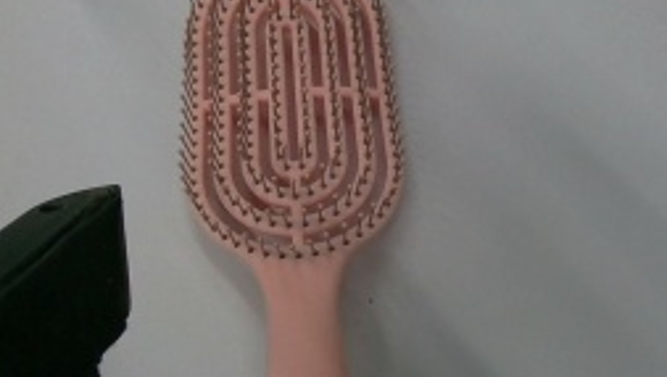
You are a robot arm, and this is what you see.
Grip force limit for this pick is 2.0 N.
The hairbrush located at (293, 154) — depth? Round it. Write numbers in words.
nineteen centimetres
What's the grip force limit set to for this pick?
The grip force limit is 2.0 N.
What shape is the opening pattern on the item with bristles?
Nested elongated loops
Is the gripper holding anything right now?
Nothing that I can see
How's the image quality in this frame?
It's dim and a bit soft, with low resolution.
